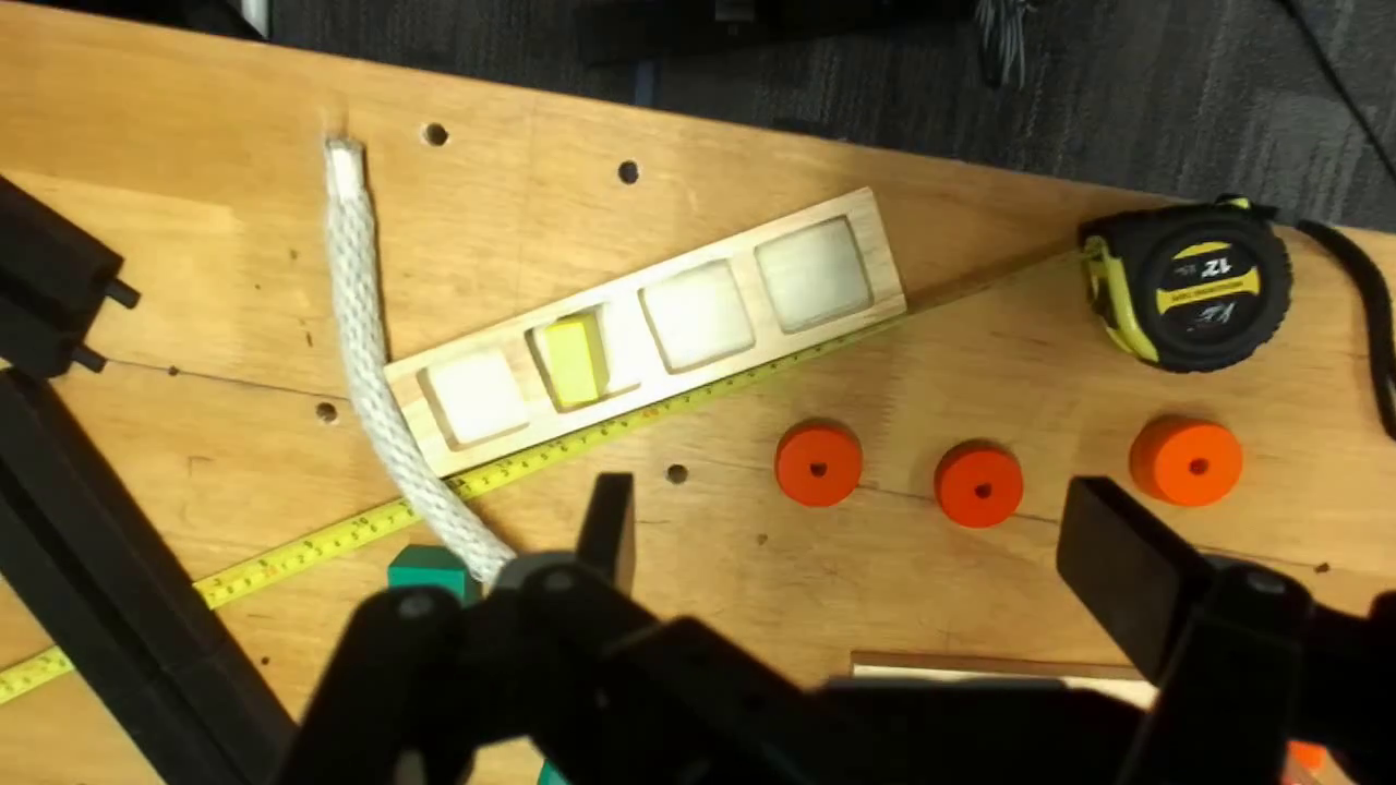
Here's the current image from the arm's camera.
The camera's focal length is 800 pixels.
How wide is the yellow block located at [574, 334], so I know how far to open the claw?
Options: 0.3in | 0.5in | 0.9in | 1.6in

0.9in

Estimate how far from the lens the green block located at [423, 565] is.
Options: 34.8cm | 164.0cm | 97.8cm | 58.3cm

34.8cm

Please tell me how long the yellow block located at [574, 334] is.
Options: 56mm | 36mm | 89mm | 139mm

36mm

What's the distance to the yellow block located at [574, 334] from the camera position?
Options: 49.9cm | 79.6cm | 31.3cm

31.3cm

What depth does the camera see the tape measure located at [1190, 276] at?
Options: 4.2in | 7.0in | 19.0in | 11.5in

11.5in

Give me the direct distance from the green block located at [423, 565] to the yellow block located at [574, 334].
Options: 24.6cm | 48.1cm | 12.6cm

12.6cm

